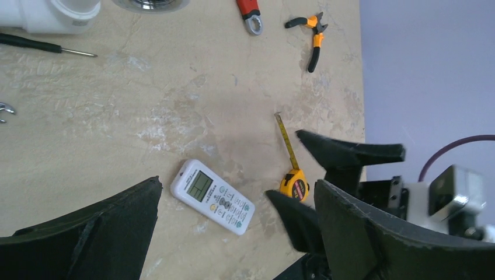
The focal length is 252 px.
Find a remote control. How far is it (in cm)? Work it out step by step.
Position in the image: (212, 196)
Edges: (203, 214), (224, 180)
Apparent span = √((224 - 203)² + (214 - 180)²) = 40 px
Actual span ≈ 4.8 cm
Distance = focal length · actual span / apparent span = 252 · 4.8 / 40 = 30.2 cm
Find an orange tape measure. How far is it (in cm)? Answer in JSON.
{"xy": [294, 183], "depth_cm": 43.5}
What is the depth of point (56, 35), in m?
0.22
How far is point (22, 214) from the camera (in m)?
0.20
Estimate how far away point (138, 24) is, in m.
0.27
